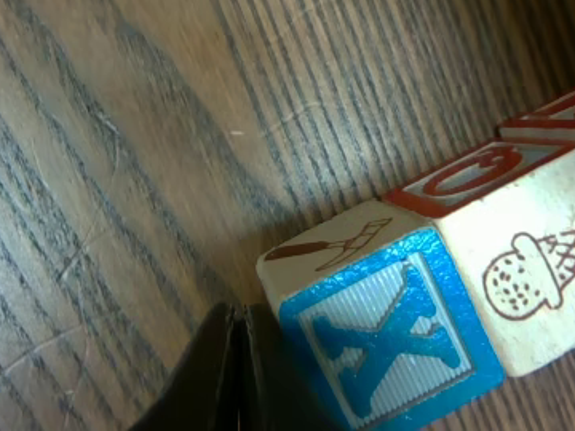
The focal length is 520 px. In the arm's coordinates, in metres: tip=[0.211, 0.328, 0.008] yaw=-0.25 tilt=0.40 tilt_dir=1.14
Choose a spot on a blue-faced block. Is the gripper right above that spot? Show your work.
Blue-faced block: at (385, 334)
Spot straight below the gripper: (230, 298)
Offset right in the image ≈ 0.022 m
Offset up in the image ≈ 0.006 m, after correcting for the viewing angle (in raw pixels, the point is below the landing spot)
Image right, in the arm's axes = (cos(yaw), sin(yaw)) = (cos(-0.25), sin(-0.25)) = (0.969, -0.247)
Image up, in the arm's axes = (-sin(yaw), cos(yaw)) = (0.247, 0.969)
Move = offset right × image right + offset up × image up = 0.022 × (0.969, -0.247) + 0.006 × (0.247, 0.969) = (0.023, 0.000) m
Target = tip + move = (0.211, 0.328) + (0.023, 0.000) = (0.234, 0.328) m
Length of the move = √(0.023² + 0.000²) = 0.023 m
Lined up (within 0.02 m)? 0.023 ≥ 0.02, so no
